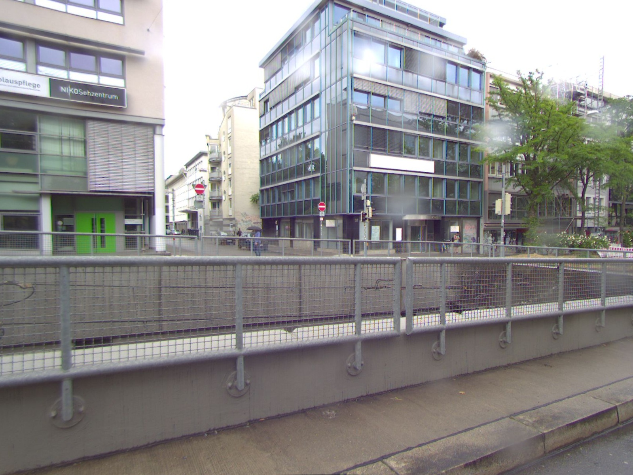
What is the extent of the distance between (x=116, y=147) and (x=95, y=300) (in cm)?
1346

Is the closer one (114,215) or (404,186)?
(114,215)

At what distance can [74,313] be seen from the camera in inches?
360

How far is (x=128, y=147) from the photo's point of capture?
20523 mm

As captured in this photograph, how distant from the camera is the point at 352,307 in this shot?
42.4 feet

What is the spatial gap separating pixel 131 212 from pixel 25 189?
4.87 metres

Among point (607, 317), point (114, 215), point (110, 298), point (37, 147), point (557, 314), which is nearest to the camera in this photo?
point (557, 314)

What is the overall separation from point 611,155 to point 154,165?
37315mm

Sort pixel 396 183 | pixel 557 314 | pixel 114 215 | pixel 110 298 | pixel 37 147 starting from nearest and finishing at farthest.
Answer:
1. pixel 557 314
2. pixel 110 298
3. pixel 37 147
4. pixel 114 215
5. pixel 396 183

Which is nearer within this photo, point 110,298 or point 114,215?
point 110,298

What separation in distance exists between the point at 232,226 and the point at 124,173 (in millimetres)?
33569

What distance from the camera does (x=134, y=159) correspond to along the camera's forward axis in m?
20.6

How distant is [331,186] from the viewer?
28.8 meters

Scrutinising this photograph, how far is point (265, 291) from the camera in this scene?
11.4 m

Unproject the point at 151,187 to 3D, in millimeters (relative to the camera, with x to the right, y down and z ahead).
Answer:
(-8780, -2566, 21026)

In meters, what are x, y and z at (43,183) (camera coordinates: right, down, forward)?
(-13.00, -2.46, 19.00)

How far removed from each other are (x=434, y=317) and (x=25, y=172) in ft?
63.8

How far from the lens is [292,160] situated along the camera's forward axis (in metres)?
34.5

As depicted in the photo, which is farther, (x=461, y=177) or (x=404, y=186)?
(x=404, y=186)

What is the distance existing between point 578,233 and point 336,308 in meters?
30.4

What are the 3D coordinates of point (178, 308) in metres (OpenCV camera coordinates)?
(-3.58, 1.76, 10.21)

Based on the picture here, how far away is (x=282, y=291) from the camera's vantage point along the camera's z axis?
11645 millimetres

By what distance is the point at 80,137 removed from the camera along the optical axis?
19.9m
